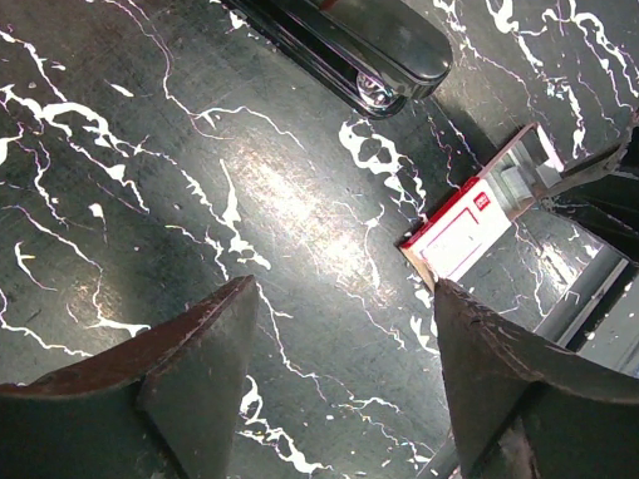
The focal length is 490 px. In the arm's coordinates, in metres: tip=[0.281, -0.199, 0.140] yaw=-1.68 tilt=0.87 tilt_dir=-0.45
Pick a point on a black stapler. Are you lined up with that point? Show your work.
Black stapler: at (345, 30)
Going straight down, the gripper lands at: (258, 247)
Offset right in the picture ~ 0.024 m
Offset up in the picture ~ 0.100 m
Picture right, in the arm's axes = (cos(yaw), sin(yaw)) = (cos(-1.68), sin(-1.68)) = (-0.109, -0.994)
Picture up, in the arm's axes = (-sin(yaw), cos(yaw)) = (0.994, -0.109)
Move = offset right * picture right + offset up * picture up = 0.024 * (-0.109, -0.994) + 0.100 * (0.994, -0.109) = (0.097, -0.035) m
Goal = tip + move = (0.281, -0.199) + (0.097, -0.035) = (0.378, -0.234) m
Length of the move = sqrt(0.097**2 + (-0.035)**2) = 0.103 m
Lined up (within 0.02 m)? 0.103 >= 0.02, so no
